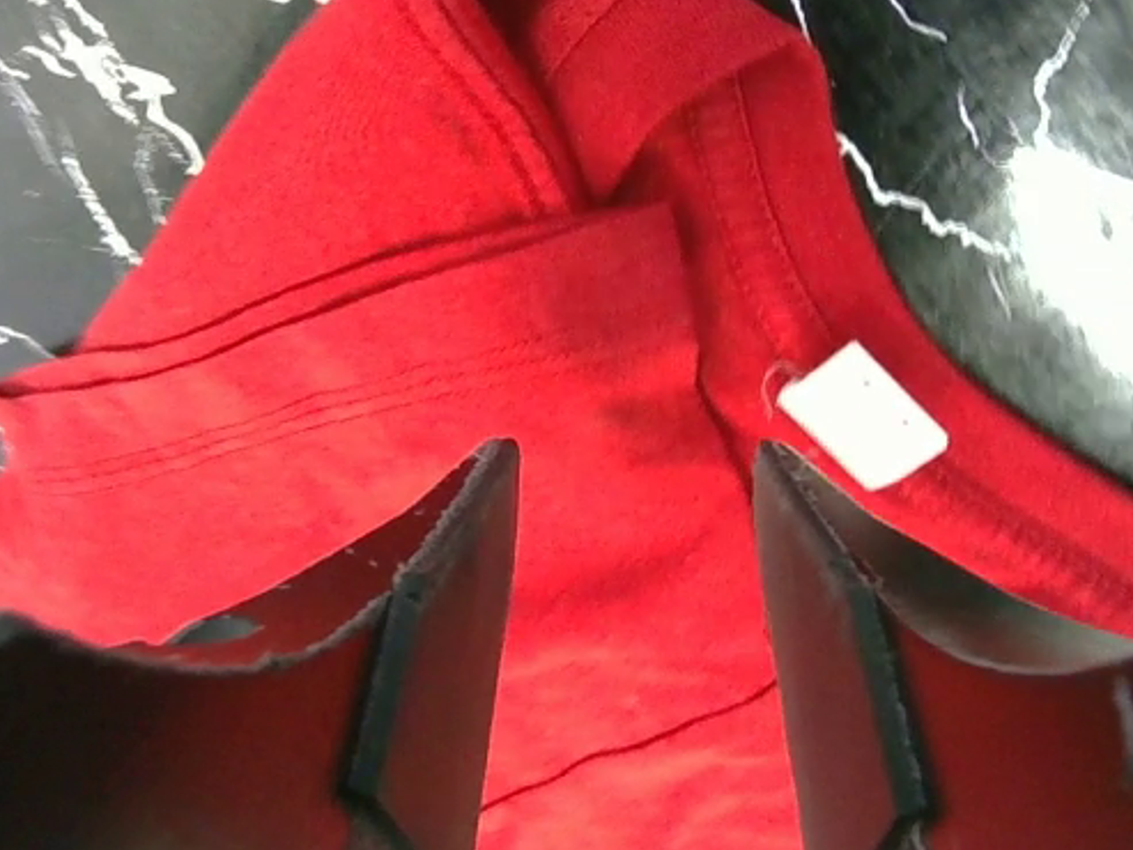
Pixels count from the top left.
Q: Is the small white tag too wide relative to a 2 inches gripper opening? Reply YES or NO.
A: NO.
Q: Should the small white tag go left or right if it is to be horizontally centred in this photo?
A: Left.
